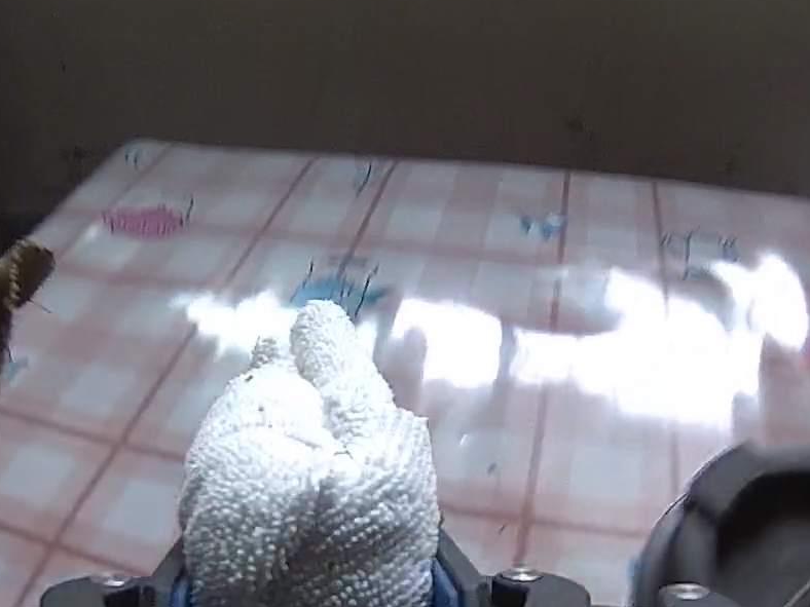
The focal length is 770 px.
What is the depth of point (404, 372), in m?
0.376
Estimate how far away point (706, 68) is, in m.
0.906
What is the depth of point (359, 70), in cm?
102.9
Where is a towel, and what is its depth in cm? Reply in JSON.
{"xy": [307, 499], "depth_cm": 10.5}
